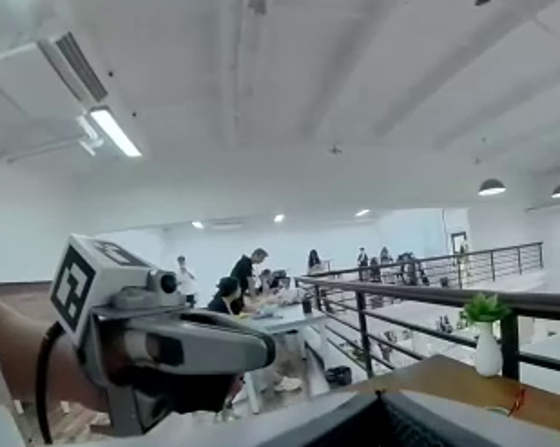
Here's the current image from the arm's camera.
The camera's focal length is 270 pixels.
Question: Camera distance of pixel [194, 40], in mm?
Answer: 2846 mm.

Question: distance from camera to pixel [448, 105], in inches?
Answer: 156.1 in.

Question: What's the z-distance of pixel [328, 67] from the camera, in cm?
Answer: 347.6 cm.

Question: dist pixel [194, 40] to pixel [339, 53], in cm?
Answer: 167.8 cm.

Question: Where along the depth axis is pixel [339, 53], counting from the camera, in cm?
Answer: 319.4 cm.

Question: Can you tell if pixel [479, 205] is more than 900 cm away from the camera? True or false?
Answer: False.

